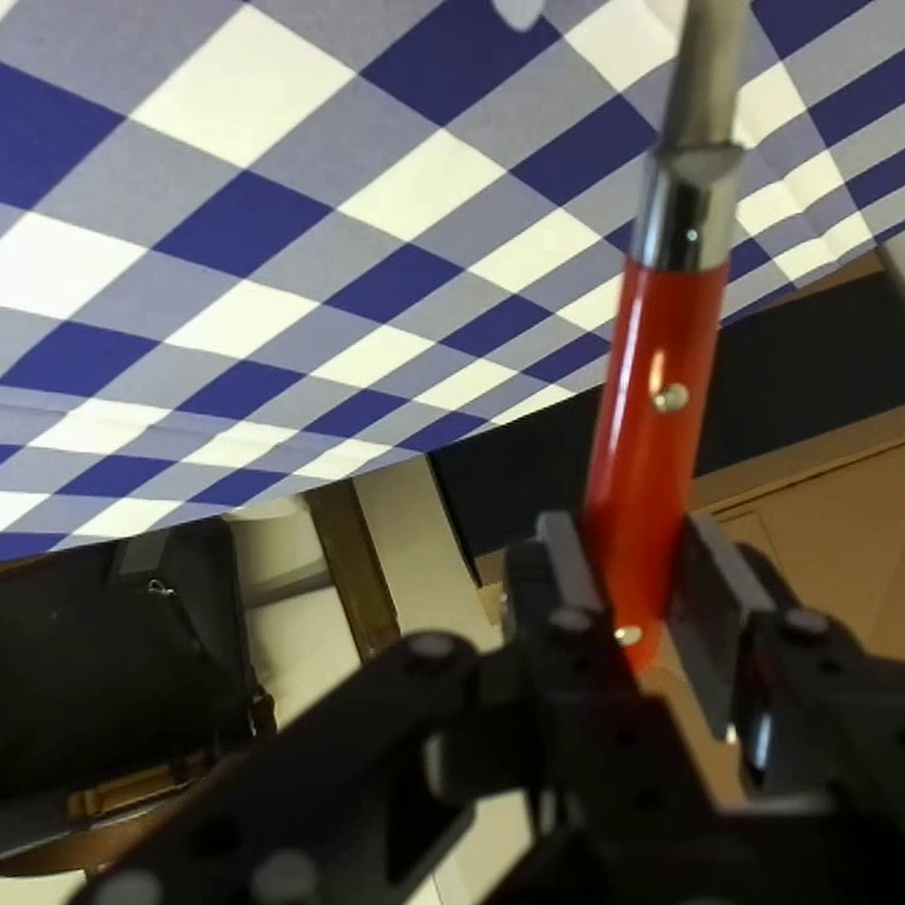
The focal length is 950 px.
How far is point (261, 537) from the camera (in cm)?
137.0
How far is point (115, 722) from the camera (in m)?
1.076
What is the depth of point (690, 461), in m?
0.148
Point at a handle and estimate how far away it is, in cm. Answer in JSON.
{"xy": [650, 421], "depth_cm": 14.1}
